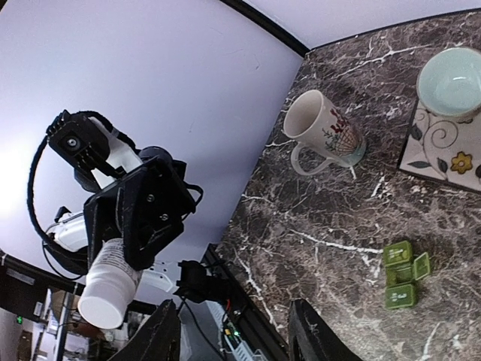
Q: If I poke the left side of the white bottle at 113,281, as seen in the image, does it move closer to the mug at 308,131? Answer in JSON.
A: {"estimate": "yes"}
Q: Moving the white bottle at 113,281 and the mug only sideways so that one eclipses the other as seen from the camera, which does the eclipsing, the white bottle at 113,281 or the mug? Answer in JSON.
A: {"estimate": "the white bottle"}
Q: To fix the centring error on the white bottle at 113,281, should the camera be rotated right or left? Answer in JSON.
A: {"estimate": "left"}
